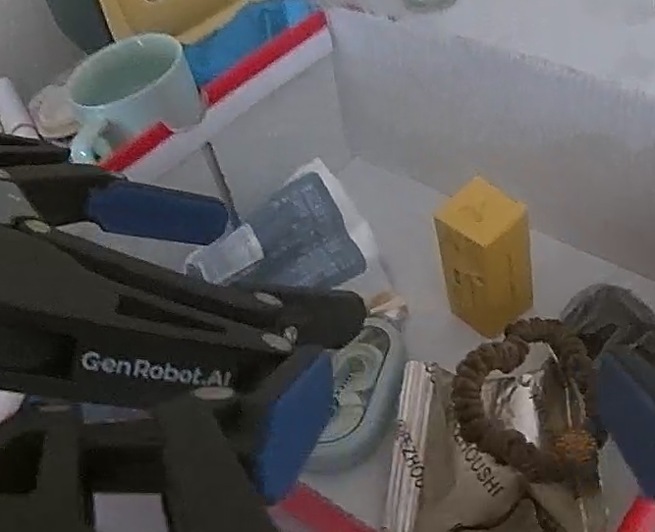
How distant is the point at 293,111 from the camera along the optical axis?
1.355 ft

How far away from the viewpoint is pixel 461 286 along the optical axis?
1.122 feet

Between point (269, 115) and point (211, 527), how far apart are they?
1.141 feet

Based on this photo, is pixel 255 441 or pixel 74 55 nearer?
pixel 255 441

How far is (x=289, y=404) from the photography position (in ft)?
0.339

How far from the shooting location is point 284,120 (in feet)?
1.347

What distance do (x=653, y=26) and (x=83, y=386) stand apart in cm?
51.7

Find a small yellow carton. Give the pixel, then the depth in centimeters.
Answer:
(484, 254), 30.9 centimeters

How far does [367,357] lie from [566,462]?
119 millimetres

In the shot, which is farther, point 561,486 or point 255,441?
point 561,486

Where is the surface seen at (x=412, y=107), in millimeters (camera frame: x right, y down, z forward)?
(47, -88, 401)

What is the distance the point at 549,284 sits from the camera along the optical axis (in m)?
0.367

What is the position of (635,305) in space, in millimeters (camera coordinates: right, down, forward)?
(136, 20, 307)

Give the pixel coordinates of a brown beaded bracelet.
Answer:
(536, 406)

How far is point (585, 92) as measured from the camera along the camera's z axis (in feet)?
1.016

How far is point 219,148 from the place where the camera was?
0.382 meters

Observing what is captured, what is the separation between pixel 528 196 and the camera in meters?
0.380

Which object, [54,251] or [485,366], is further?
[485,366]

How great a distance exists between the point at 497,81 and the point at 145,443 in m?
0.300
